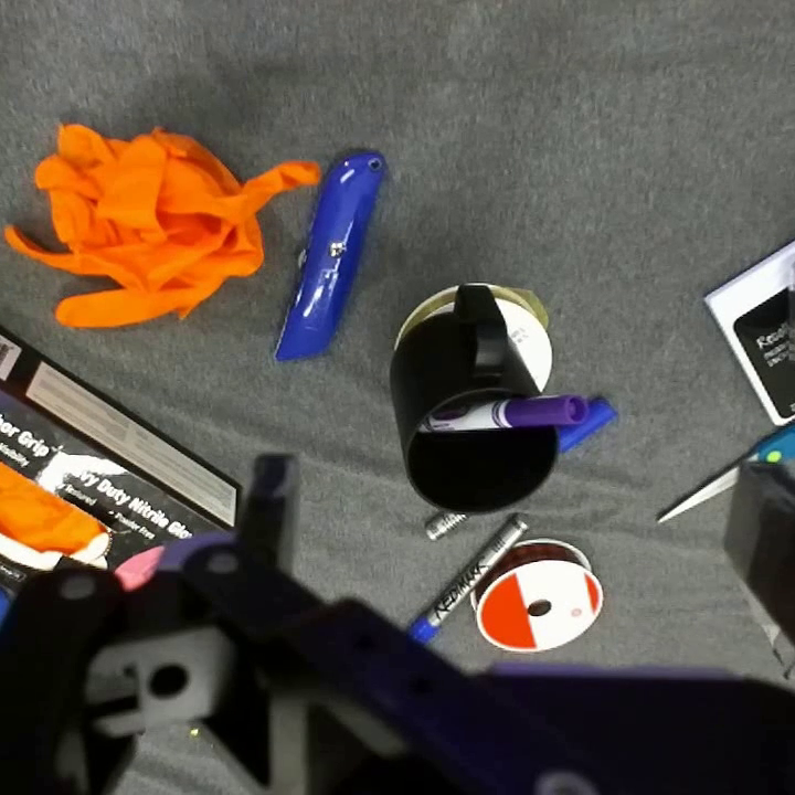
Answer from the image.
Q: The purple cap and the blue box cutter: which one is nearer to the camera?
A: the purple cap
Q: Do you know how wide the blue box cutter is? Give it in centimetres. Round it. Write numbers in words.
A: three centimetres
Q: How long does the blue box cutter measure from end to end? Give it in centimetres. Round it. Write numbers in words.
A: thirteen centimetres
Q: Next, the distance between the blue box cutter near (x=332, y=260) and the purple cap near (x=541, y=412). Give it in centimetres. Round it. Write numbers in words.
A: seventeen centimetres
